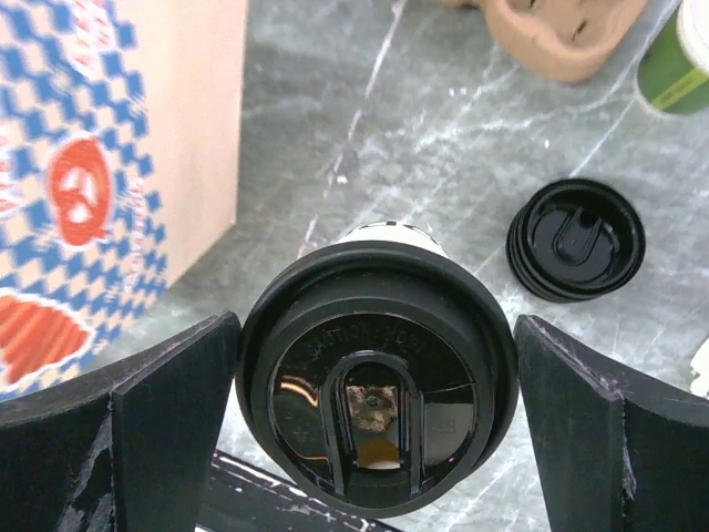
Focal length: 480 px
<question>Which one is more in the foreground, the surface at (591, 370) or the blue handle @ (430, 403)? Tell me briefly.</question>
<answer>I can't spot any blue handle.</answer>
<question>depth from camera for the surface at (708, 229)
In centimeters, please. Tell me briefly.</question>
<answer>37.2 cm.</answer>
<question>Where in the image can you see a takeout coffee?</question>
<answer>(378, 405)</answer>
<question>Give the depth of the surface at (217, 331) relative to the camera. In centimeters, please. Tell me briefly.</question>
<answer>I'd say 13.1 cm.</answer>
